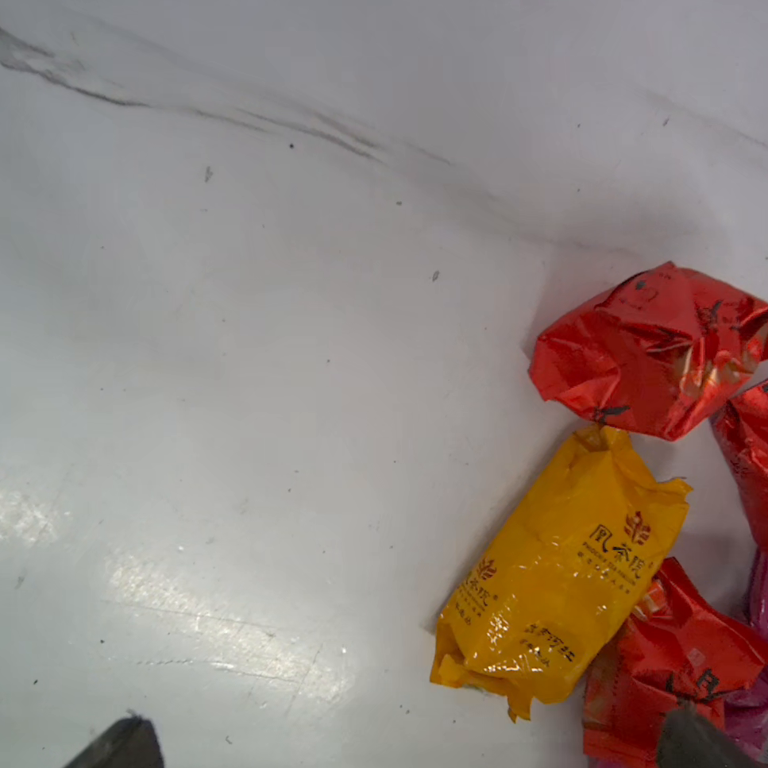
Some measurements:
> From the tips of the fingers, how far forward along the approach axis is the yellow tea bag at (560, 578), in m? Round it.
0.09m.
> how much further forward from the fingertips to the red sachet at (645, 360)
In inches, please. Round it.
4in.
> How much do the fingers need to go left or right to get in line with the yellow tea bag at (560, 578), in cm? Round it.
6cm right.
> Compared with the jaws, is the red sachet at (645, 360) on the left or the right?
Right.
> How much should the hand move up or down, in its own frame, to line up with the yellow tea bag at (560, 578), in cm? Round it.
4cm down.
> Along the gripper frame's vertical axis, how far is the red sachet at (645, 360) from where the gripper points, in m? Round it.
0.03m up.
